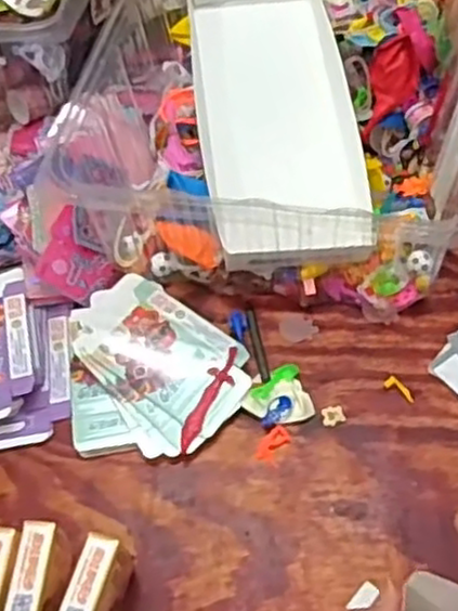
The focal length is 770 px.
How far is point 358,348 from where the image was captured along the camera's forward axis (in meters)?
0.661

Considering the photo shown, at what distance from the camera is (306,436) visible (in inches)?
24.27

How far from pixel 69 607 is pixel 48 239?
0.321 m

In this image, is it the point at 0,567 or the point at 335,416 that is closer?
the point at 0,567

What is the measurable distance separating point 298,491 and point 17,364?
24.8 centimetres

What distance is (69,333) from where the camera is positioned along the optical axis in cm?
67.6

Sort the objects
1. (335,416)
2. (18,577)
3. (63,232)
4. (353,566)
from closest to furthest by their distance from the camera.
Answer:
(18,577)
(353,566)
(335,416)
(63,232)

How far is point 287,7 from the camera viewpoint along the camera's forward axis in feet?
2.673

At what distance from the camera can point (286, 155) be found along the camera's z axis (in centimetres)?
73.2

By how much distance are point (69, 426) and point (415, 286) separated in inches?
12.32

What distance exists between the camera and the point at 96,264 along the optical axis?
71.0 centimetres

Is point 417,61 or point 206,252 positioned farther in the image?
point 417,61

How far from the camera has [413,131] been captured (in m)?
0.761

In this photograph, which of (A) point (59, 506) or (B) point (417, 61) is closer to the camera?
(A) point (59, 506)

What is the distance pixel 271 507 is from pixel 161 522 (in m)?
0.083

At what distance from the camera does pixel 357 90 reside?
0.782m

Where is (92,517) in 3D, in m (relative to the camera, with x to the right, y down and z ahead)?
(-0.102, 0.159, 0.591)

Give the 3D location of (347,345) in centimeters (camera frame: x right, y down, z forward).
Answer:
(10.2, 3.4, 66.3)

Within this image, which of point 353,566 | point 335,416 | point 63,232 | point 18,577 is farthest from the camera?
point 63,232

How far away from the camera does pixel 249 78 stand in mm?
778

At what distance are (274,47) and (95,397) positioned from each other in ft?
1.343

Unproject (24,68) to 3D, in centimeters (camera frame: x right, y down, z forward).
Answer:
(-20.0, -23.2, 75.8)

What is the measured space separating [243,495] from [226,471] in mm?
23
